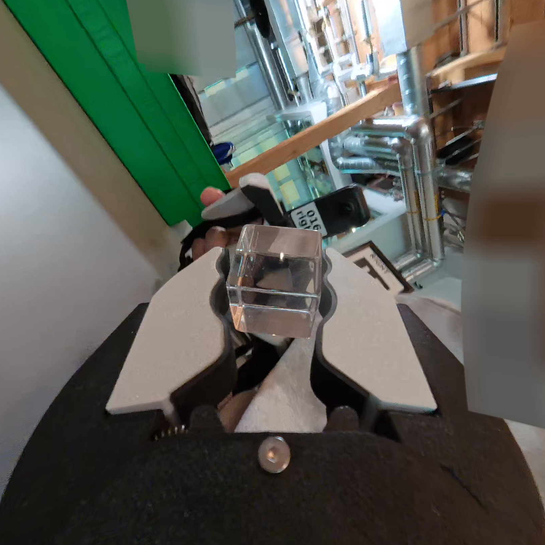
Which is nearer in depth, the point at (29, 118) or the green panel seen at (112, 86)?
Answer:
the point at (29, 118)
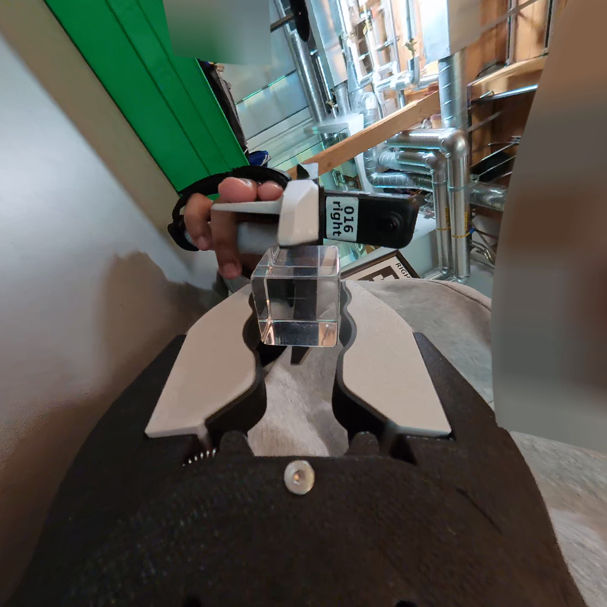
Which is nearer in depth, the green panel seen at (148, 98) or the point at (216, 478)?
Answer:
the point at (216, 478)
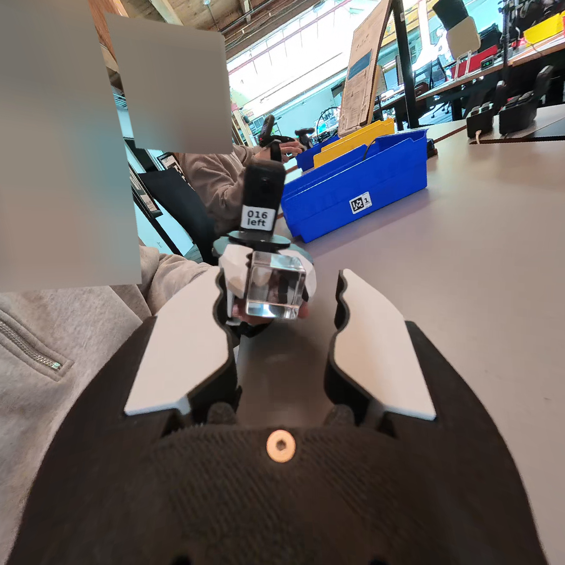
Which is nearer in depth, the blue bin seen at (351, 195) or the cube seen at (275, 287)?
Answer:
the cube
